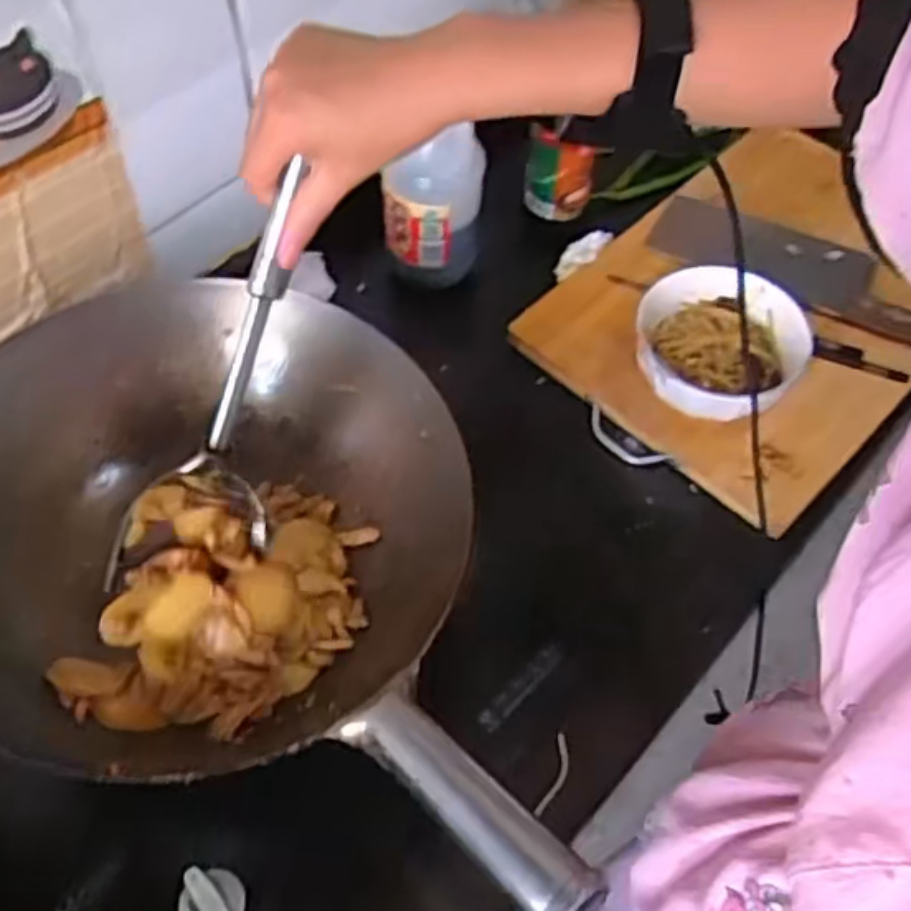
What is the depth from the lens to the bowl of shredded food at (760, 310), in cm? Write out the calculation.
Edge pixels: (636, 344), (813, 344)
Physical size across the view ≈ 14.5 cm
Apparent size = 813 − 636 = 177 px
Focal length ≈ 940 px
Distance from the camera = focal length × physical size ÷ apparent size = 940 × 14.5 ÷ 177 = 77.0 cm
